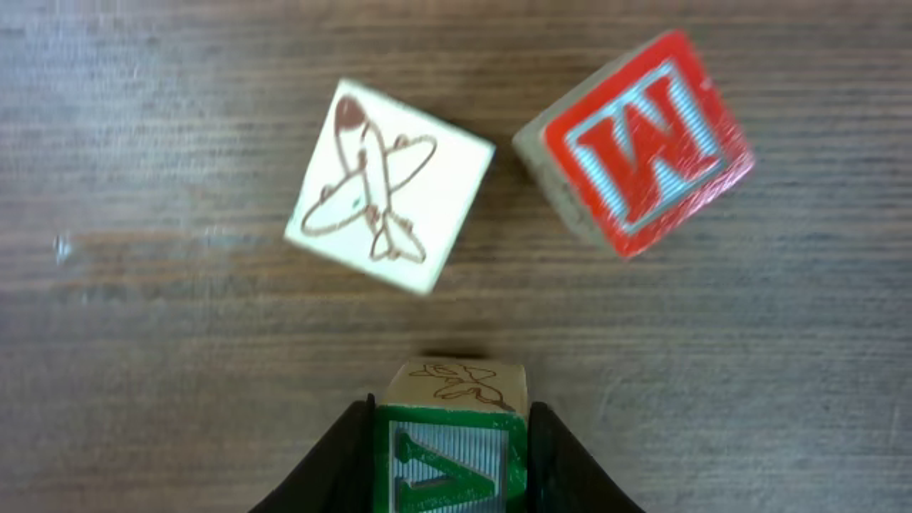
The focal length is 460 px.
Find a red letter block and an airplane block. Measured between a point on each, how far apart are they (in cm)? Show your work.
Red letter block: at (637, 143), depth ≈ 8.2 cm
Airplane block: at (388, 187), depth ≈ 8.2 cm
Difference in the image plane ≈ 4.5 cm
Depth difference = 8.2 − 8.2 = 0.0 cm
Straight-line distance = √(difference in the image plane² + depth difference²) = √(4.5² + 0.0²) = 4.5 cm
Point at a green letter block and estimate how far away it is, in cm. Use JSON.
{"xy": [453, 429], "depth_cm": 8.6}
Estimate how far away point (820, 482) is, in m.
0.133
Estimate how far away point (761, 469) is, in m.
0.131
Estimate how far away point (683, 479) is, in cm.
13.1
